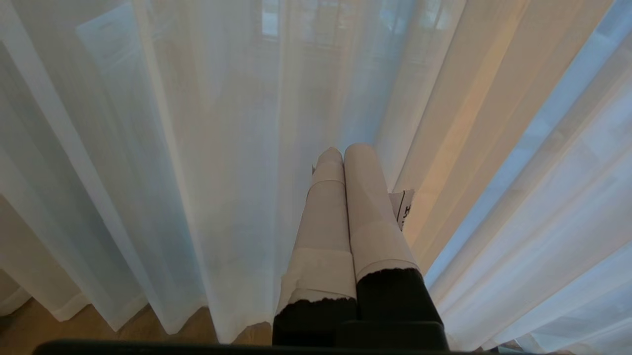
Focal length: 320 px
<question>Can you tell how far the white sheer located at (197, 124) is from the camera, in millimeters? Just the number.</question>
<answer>494</answer>
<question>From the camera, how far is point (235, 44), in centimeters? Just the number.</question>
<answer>42</answer>
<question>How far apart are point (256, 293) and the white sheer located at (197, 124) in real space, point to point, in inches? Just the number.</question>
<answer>20</answer>
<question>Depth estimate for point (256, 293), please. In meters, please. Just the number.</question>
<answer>0.84</answer>
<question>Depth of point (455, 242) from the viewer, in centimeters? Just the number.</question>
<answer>72</answer>
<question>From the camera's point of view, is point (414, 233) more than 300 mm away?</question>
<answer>Yes</answer>
